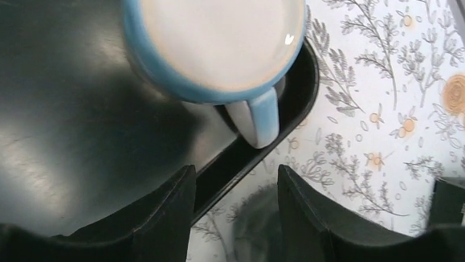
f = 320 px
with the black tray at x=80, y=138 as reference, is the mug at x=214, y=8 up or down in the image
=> up
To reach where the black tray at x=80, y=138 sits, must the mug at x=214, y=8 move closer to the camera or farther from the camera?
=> farther
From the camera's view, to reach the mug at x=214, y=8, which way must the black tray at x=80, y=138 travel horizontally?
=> right
